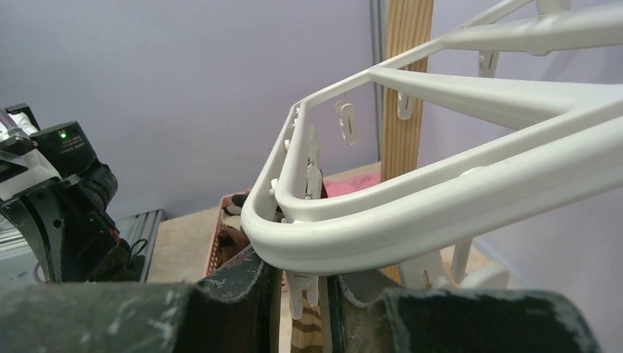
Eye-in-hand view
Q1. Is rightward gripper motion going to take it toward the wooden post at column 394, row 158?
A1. Yep

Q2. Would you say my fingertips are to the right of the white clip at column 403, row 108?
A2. Nope

